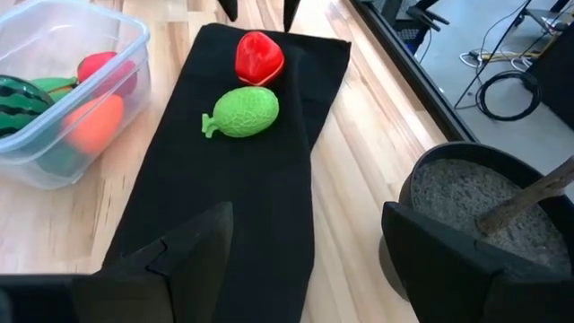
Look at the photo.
gripper lateral delta to the red strawberry-like fruit seen at (260,58): 4 cm left.
viewer distance to the dark striped green melon: 22 cm.
the dark striped green melon lateral offset from jaws: 20 cm left.
